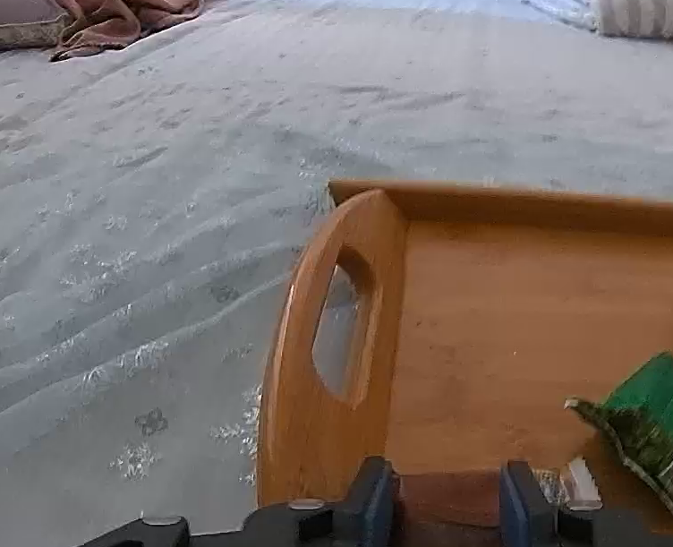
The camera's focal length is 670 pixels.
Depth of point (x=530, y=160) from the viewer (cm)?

Approximately 44 cm

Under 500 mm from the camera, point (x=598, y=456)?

Yes

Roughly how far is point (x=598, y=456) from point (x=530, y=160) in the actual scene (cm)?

Approximately 28 cm

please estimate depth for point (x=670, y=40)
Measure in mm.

Approximately 984 mm

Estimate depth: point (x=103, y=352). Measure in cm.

Approximately 25 cm

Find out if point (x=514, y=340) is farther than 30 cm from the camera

No

